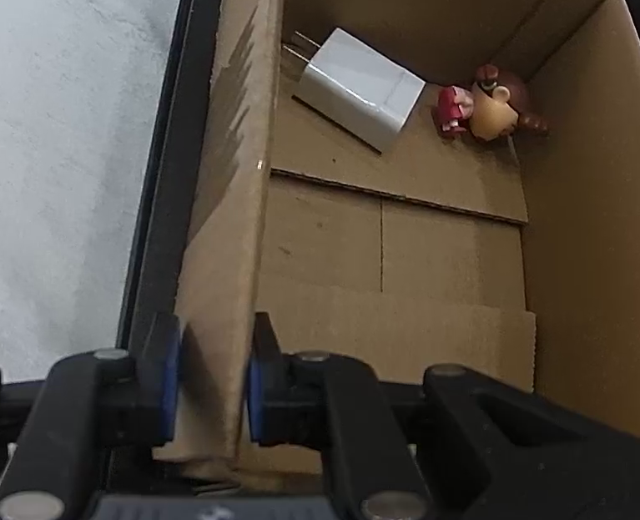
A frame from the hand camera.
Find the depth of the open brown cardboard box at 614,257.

8.7 in

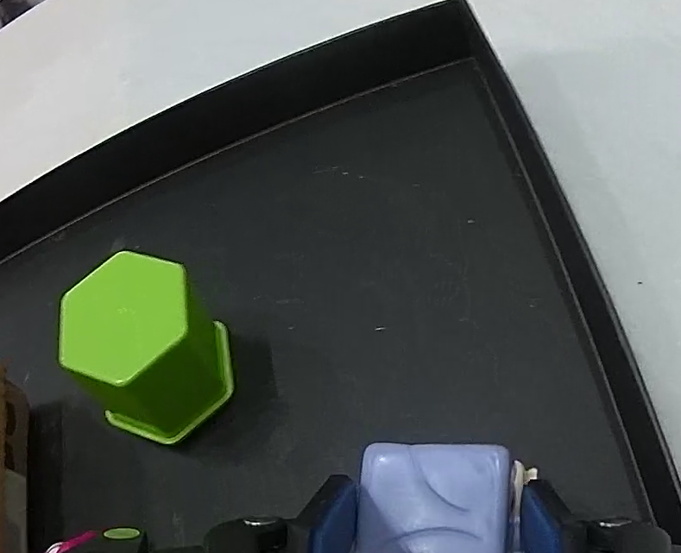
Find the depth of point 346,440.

8.3 in

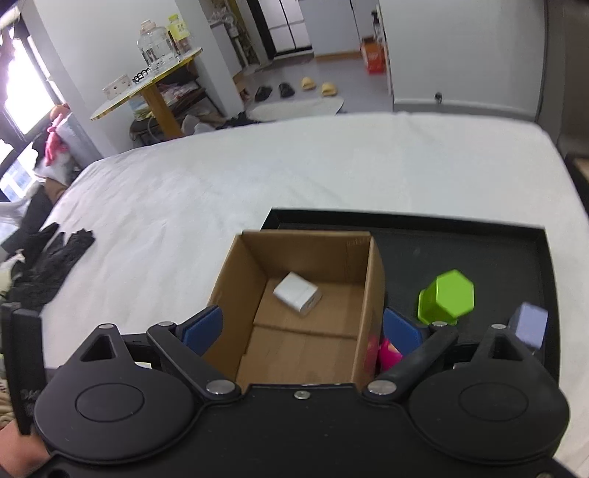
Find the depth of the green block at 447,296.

9.6 in

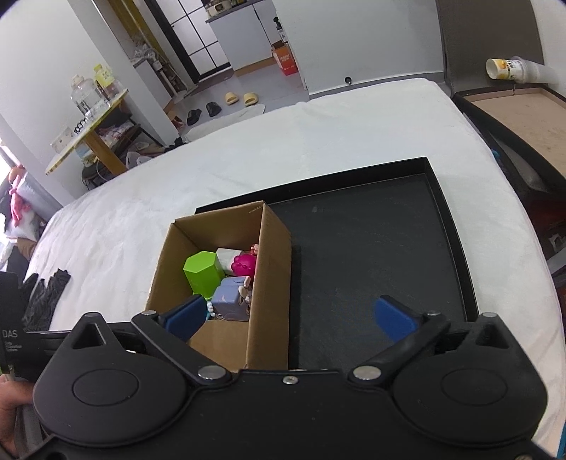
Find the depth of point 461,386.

1.7 in

